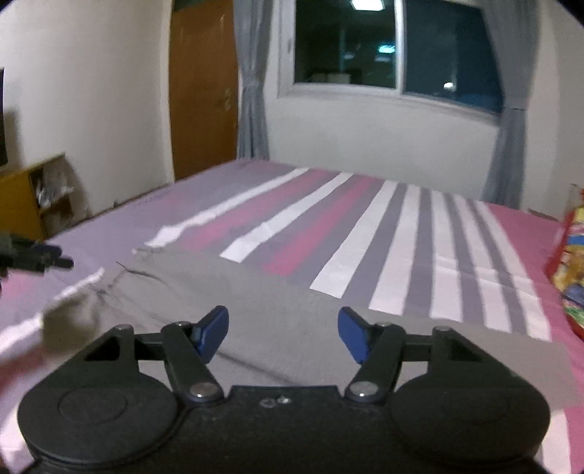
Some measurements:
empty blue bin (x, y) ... can't see any empty blue bin
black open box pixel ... not in frame
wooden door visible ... yes
